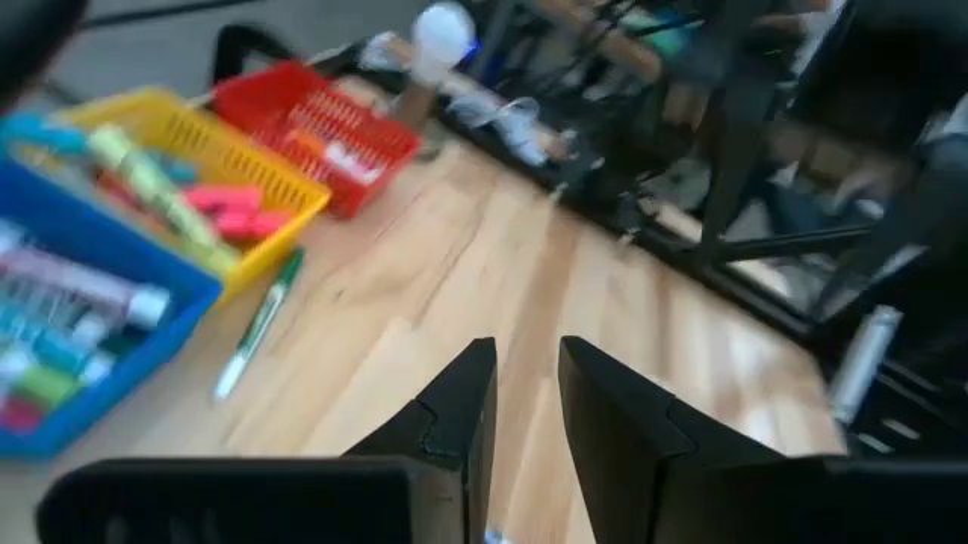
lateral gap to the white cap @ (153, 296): Left 19.4 centimetres.
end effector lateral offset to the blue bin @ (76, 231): Left 24.7 centimetres.
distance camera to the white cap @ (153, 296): 26.7 centimetres.
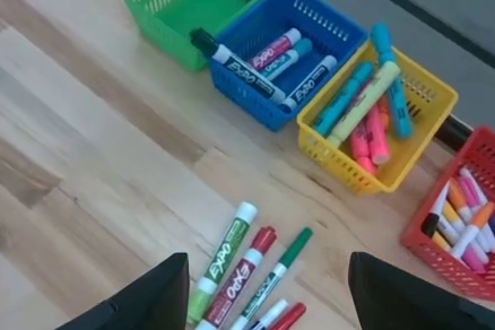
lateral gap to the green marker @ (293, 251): Right 4.4 centimetres.
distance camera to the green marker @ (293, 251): 35.3 centimetres.
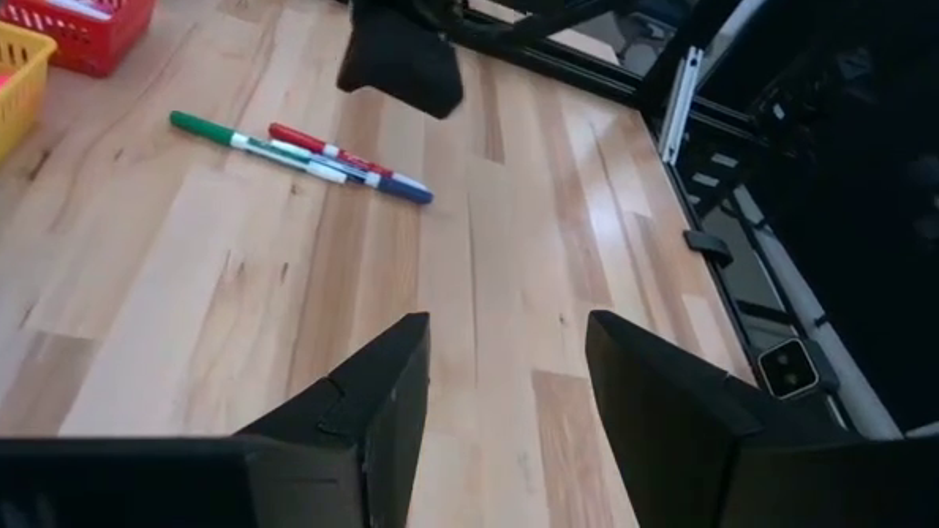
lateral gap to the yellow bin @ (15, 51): Left 29.4 centimetres.
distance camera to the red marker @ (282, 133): 41.5 centimetres.
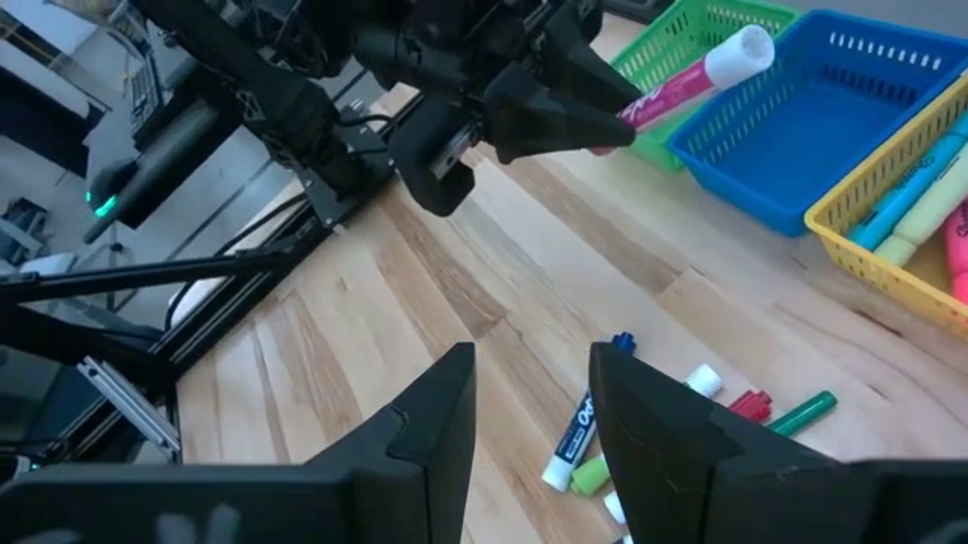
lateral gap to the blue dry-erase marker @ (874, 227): Right 22.9 centimetres.
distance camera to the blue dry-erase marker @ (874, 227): 30.0 centimetres.
